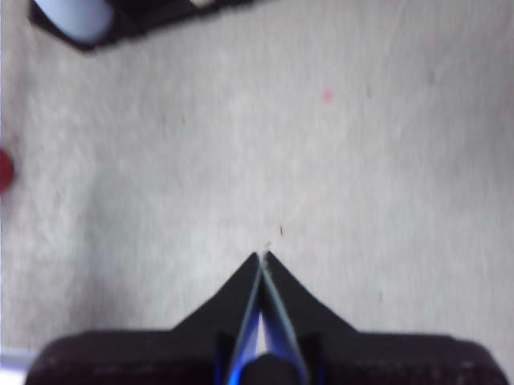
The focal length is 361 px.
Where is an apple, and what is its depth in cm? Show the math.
Pixel: (4, 170)
Endpoints: (7, 153), (7, 189)
Apparent size = 189 - 153 = 36 px
Real size ≈ 5.0 cm
Distance from the camera = focal length * real size / apparent size = 361 * 5.0 / 36 = 50.1 cm
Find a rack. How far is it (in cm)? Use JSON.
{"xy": [153, 19], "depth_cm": 41.1}
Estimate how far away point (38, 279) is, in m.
0.448
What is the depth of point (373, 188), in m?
0.323
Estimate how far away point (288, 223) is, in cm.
34.7
